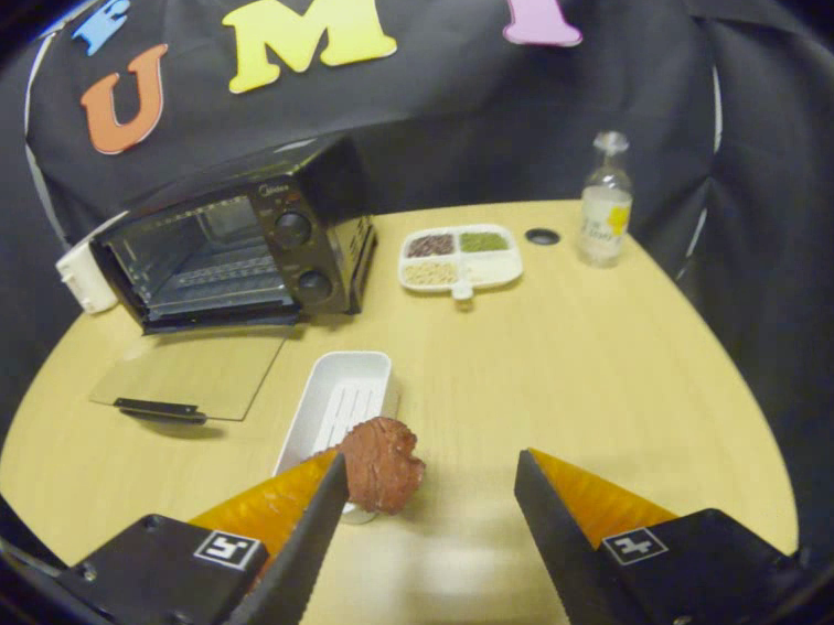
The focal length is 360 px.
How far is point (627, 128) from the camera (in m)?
0.551
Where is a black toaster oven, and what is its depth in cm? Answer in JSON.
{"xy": [244, 249], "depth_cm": 49.8}
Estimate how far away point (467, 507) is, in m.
0.216
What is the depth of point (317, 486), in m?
0.110
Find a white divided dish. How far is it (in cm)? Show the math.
Location: (460, 271)
Edges: (398, 268), (519, 257)
Span in the image = sqrt((519 - 398)**2 + (268 - 257)**2) = 121 px
Actual span ~ 15.9 cm
Distance from the camera = focal length * actual span / span in the image = 360 * 15.9 / 121 = 47.3 cm
